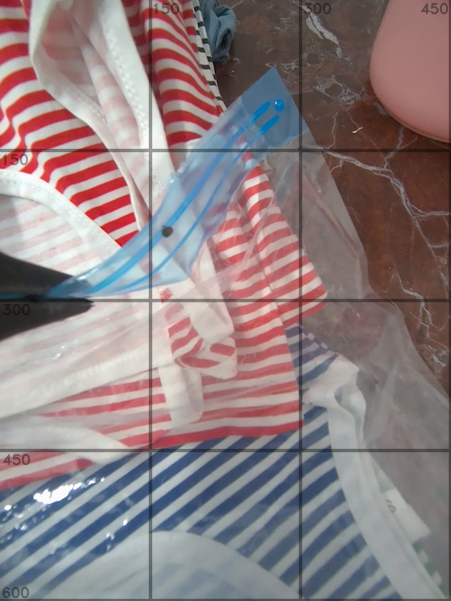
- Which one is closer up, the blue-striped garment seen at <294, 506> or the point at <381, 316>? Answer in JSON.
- {"result": "blue-striped garment seen at <294, 506>"}
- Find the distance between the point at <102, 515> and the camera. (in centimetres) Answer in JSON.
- {"result_cm": 13.8}
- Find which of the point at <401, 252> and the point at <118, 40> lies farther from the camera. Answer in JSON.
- {"result": "point at <401, 252>"}
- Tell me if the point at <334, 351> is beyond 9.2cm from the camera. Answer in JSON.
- {"result": true}
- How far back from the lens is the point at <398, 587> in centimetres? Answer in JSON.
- {"result_cm": 13.1}
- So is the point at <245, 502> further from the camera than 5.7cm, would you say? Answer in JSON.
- {"result": true}
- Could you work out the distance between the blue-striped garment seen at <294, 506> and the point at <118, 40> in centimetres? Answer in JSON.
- {"result_cm": 27.8}
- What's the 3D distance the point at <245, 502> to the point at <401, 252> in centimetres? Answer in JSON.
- {"result_cm": 19.7}
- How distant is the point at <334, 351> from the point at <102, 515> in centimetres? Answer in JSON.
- {"result_cm": 15.5}
